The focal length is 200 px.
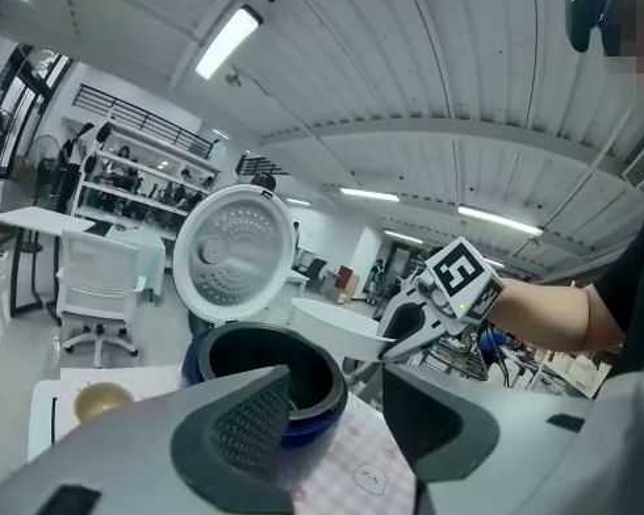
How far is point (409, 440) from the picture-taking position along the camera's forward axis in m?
0.061

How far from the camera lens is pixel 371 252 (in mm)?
4790

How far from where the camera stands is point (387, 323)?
0.290 metres

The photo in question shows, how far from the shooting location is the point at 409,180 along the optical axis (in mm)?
3116

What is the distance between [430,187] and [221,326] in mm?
3595

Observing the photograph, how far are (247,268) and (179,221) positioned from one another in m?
3.283

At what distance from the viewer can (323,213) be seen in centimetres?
488.6

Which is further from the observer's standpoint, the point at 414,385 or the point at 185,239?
the point at 185,239

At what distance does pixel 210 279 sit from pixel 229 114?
3935 mm

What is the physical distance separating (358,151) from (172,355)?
3396 mm

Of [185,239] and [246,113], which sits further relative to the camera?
[246,113]

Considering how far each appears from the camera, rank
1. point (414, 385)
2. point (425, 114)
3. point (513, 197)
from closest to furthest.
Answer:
point (414, 385) < point (425, 114) < point (513, 197)

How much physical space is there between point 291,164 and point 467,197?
333.3cm

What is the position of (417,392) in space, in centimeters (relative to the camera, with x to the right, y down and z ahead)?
(3.6, 5.1, 6.2)

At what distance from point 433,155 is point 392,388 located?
9.569 feet

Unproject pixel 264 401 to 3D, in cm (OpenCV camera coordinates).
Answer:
(-2.5, 6.0, 7.1)

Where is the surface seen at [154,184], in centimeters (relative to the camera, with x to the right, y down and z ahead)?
(-244.9, -109.1, 238.0)

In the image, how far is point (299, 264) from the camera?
5028mm

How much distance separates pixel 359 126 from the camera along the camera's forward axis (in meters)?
2.208

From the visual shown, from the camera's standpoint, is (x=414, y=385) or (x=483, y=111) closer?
(x=414, y=385)

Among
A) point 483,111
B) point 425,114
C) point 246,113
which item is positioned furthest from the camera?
point 246,113

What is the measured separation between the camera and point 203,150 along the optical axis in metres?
3.320

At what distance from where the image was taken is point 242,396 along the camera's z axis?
0.201 ft
